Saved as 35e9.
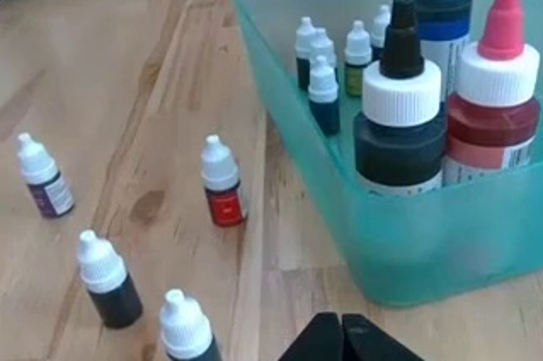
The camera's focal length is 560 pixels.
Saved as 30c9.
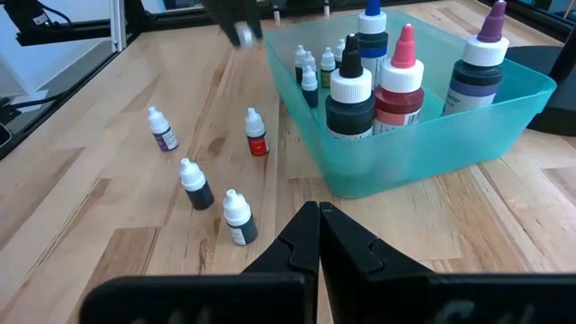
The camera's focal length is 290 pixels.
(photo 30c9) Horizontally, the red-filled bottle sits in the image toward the right.
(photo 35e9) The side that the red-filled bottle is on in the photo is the right.
